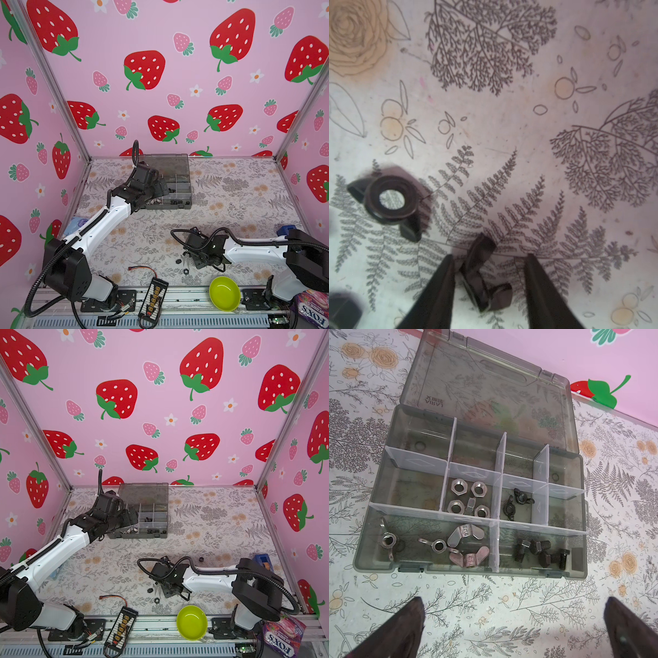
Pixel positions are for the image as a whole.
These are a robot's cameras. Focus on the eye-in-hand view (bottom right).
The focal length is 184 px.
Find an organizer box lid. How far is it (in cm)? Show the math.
Position in the image: (488, 385)
Edge pixels: (413, 362), (573, 415)
Span in the image = sqrt((573 - 413)^2 + (415 - 362)^2) = 169 px
Physical span ≈ 30.3 cm
Depth = focal length * physical span / span in the image = 184 * 30.3 / 169 = 33.0 cm
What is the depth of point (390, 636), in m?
0.069
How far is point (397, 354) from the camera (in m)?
0.311
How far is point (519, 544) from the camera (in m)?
0.291
